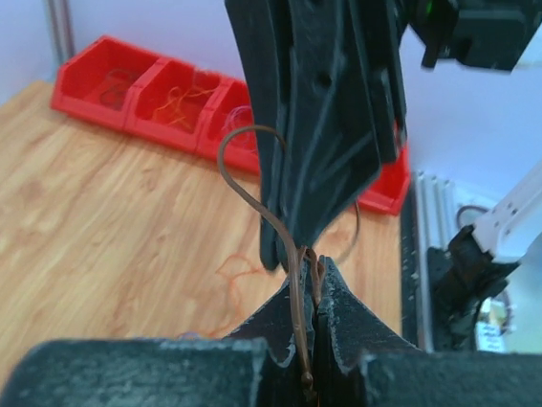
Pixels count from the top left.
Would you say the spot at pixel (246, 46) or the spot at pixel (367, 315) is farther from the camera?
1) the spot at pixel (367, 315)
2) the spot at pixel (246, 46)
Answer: 2) the spot at pixel (246, 46)
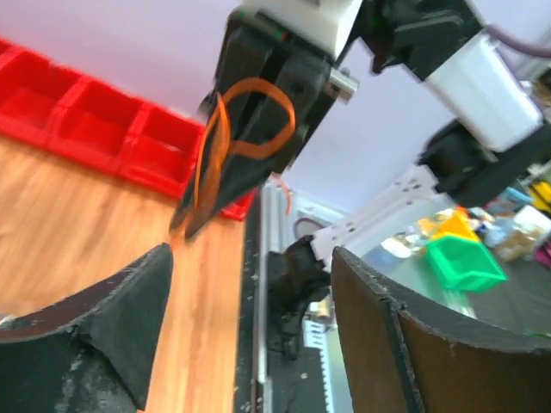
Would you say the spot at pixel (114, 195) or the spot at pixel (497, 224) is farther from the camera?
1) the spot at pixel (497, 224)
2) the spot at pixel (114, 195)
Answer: 1) the spot at pixel (497, 224)
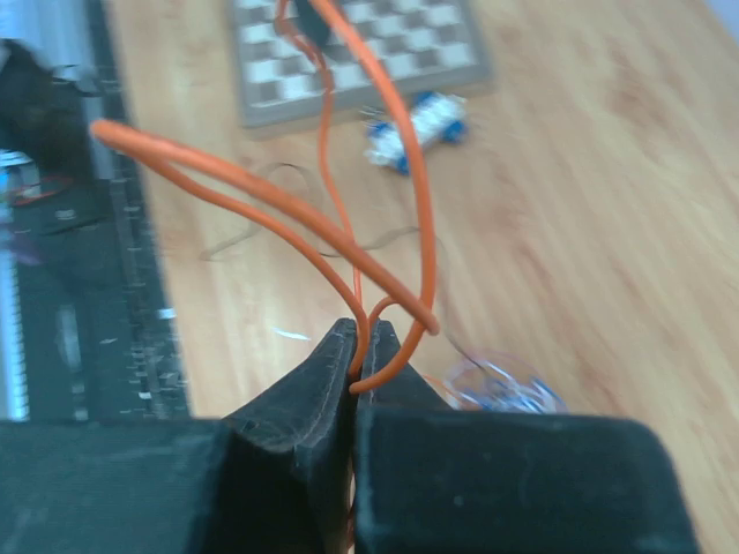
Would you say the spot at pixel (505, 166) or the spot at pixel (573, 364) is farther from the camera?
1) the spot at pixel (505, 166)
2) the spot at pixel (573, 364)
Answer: 1) the spot at pixel (505, 166)
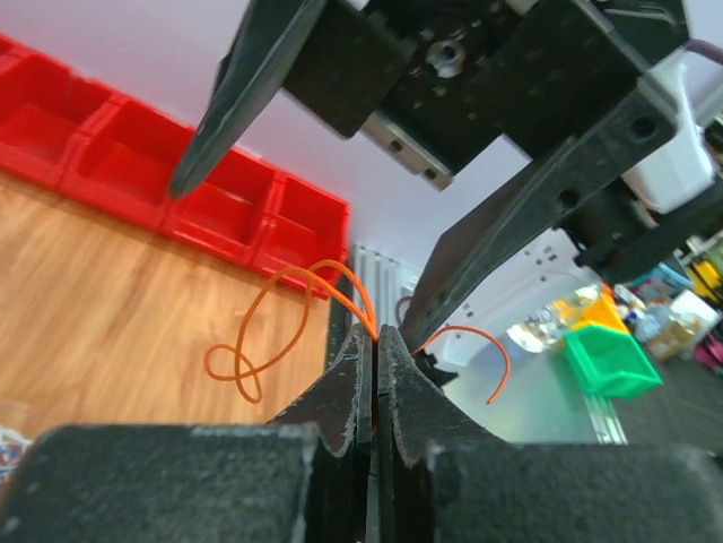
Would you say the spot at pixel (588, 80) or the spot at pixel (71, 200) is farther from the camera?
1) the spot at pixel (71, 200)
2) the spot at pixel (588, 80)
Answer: 1) the spot at pixel (71, 200)
